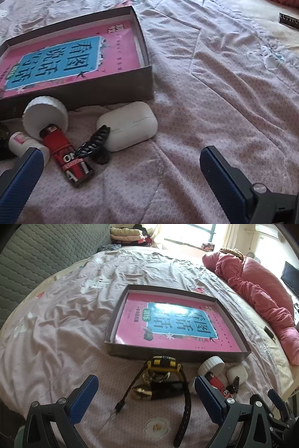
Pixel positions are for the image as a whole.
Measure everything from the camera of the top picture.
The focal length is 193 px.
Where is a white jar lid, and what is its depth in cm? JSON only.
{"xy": [45, 115], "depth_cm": 19.0}
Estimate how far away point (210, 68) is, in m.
0.230
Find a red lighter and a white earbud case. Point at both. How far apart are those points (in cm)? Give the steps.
Red lighter: pixel (67, 158), depth ≈ 16.9 cm
White earbud case: pixel (128, 130), depth ≈ 17.7 cm
Gap in the image plane ≈ 6.3 cm
Depth gap = 17.7 - 16.9 = 0.8 cm
Straight-line distance = √(gap in the image plane² + depth gap²) = √(6.3² + 0.8²) = 6.4 cm
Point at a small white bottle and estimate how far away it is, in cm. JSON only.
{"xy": [21, 142], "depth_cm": 17.5}
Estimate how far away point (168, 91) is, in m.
0.212
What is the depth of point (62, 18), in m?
0.478
